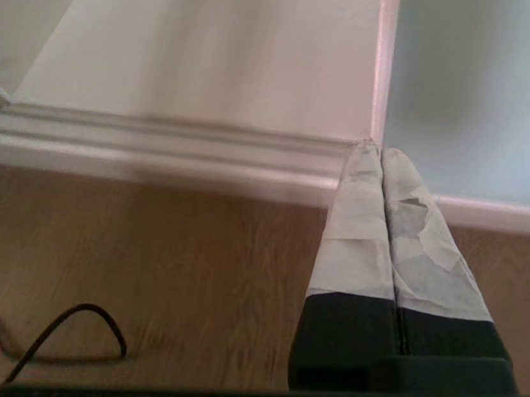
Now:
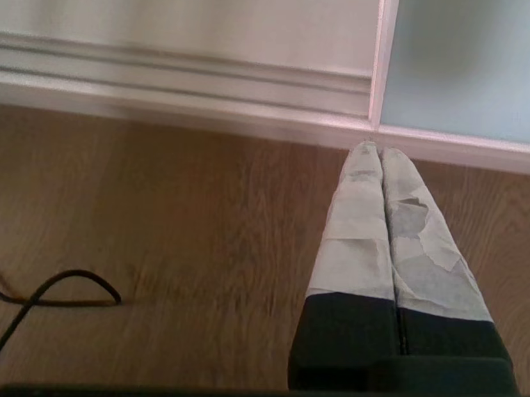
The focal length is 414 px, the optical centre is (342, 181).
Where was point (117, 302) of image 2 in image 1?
[122, 356]
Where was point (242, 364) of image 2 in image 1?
out of view
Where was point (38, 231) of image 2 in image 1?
[50, 288]
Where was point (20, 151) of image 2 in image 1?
[41, 211]
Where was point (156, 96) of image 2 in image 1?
[172, 160]
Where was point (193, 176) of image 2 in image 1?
[202, 236]
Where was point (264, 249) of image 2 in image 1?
[267, 306]
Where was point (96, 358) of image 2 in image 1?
out of view
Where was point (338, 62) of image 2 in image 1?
[339, 131]
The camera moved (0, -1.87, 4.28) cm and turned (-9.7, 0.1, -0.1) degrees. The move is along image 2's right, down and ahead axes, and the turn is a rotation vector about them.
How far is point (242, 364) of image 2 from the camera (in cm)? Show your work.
In image 1: out of view, so can't triangulate
Depth by eye ≈ 59.2 cm
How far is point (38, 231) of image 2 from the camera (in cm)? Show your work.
In image 1: (50, 288)
Lens distortion: small
With the camera's turn undone = (50, 288) rotated by (9.7, -0.1, 0.1) degrees = (57, 215)
Shift in x = 57 − 38 = 19 px
Pixels from centre = 57 − 342 = -285 px
Depth = (focal length × move right − pixels from centre × move ahead) ÷ shift = (414 × 0 − (-285) × 4.28) ÷ 19 = (0 − (-1219.8)) ÷ 19 = 1219.8 ÷ 19 = 64.2 cm
